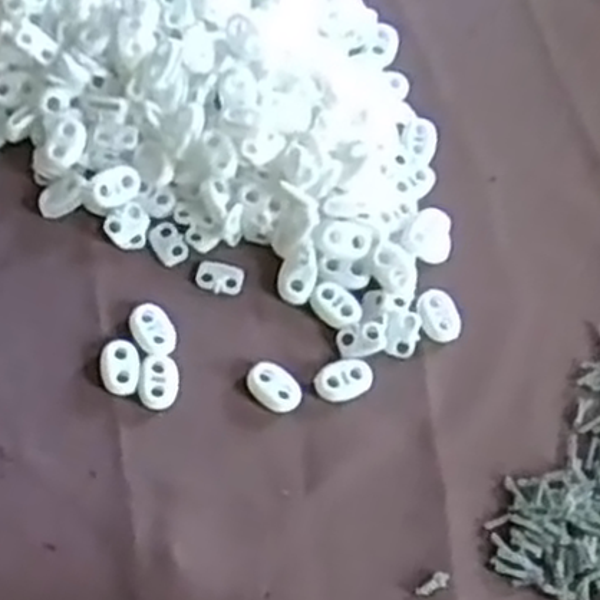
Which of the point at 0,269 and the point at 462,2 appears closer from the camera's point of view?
the point at 0,269

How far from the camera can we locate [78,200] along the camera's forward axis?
432mm

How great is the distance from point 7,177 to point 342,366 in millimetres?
163

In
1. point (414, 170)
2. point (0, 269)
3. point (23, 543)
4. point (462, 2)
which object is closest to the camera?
point (23, 543)

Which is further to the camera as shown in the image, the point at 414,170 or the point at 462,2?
the point at 462,2

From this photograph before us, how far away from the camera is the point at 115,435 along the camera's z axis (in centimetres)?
39.3

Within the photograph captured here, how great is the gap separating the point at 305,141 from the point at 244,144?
0.082 feet

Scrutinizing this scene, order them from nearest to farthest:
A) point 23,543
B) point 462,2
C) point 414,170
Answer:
point 23,543
point 414,170
point 462,2

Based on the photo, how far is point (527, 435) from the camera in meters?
0.417

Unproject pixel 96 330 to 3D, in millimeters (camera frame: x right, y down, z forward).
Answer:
(-81, 12, 412)

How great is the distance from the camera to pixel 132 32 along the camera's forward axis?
447mm

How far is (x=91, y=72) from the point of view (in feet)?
1.461

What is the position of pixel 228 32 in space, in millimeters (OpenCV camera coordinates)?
(-31, -112, 457)

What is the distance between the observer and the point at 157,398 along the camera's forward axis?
39.9cm

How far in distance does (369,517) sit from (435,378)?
0.065m

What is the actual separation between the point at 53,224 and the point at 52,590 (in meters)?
0.155

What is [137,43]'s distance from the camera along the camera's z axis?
0.445 metres

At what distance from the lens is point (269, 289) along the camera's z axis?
1.426 feet

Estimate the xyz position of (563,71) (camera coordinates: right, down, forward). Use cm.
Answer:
(11.7, -10.1, 50.9)

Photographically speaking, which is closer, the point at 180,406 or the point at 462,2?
the point at 180,406

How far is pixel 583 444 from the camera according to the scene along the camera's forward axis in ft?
1.376

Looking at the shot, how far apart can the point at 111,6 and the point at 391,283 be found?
16.7cm

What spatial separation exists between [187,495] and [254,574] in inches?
1.53
